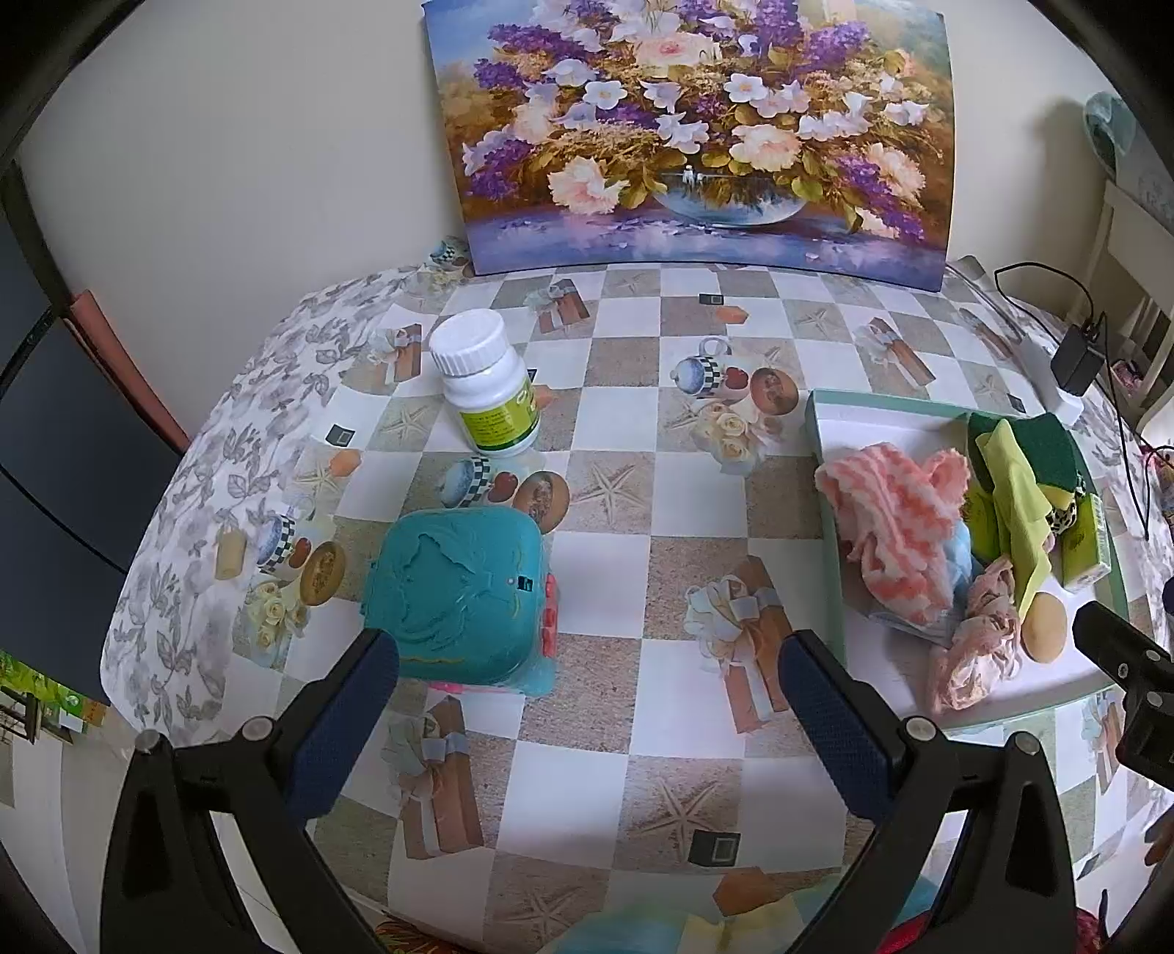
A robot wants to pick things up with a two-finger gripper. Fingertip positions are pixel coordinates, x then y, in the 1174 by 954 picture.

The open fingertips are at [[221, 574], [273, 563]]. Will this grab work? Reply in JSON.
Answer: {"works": false, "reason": "finger_hits_object"}

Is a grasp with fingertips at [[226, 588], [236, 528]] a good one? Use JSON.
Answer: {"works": true}

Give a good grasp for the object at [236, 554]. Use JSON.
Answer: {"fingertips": [[225, 529], [243, 584]]}

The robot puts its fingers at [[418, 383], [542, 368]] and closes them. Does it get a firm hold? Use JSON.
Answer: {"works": true}

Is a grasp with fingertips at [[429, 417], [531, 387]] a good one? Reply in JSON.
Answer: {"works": false, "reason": "slips"}

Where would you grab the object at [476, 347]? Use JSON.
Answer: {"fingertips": [[429, 390], [529, 347]]}

